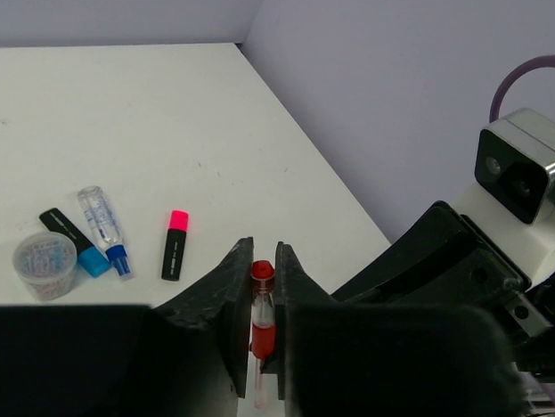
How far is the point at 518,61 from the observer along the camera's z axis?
0.53 meters

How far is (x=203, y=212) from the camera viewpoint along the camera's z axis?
1.824ft

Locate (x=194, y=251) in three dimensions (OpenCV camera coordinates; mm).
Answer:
(-121, 63, 514)

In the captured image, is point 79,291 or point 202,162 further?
point 202,162

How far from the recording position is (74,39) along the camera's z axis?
2.020 ft

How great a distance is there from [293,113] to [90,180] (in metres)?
0.51

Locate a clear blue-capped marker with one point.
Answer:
(104, 217)

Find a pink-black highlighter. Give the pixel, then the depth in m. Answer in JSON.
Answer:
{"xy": [175, 244], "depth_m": 0.489}

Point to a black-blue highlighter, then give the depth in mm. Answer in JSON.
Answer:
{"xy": [75, 238], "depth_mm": 431}

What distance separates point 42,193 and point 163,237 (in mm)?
163

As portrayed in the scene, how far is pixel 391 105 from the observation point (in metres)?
0.68

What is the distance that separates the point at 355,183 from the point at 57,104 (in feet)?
1.93

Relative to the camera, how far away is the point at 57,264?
0.38 m

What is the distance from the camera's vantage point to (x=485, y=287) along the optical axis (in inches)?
6.23

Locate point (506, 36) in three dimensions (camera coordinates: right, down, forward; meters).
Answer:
(0.347, -0.260, 0.525)

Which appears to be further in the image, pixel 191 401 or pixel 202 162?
pixel 202 162

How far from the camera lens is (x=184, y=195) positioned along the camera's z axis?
55.6 centimetres

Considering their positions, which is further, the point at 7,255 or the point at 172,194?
the point at 172,194

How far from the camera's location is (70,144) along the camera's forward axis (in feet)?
1.67

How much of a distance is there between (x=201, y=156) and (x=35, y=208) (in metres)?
0.26
